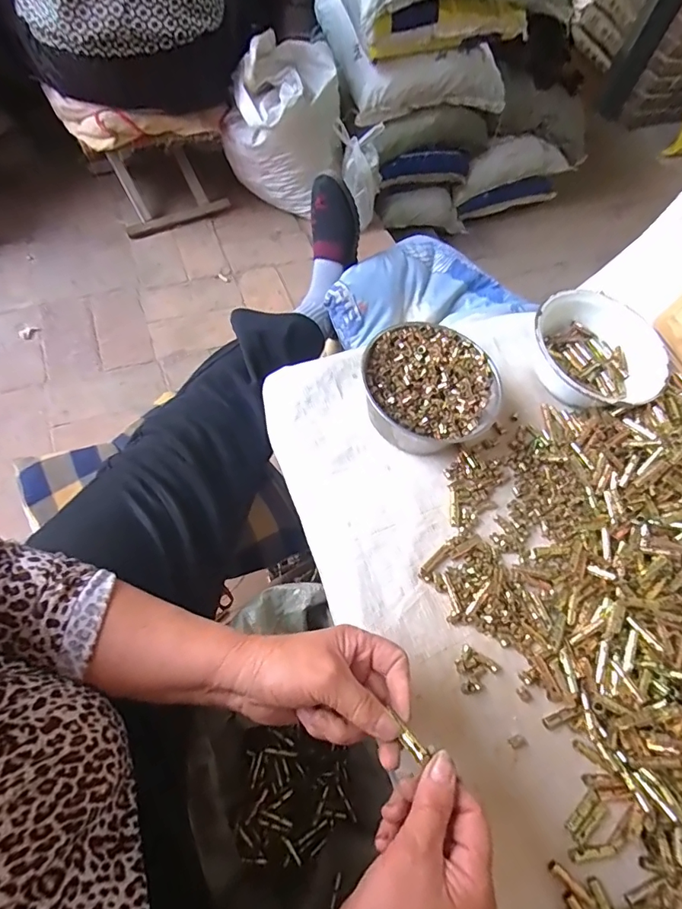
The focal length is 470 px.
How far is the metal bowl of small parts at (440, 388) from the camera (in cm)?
54.8
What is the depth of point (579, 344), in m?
0.579
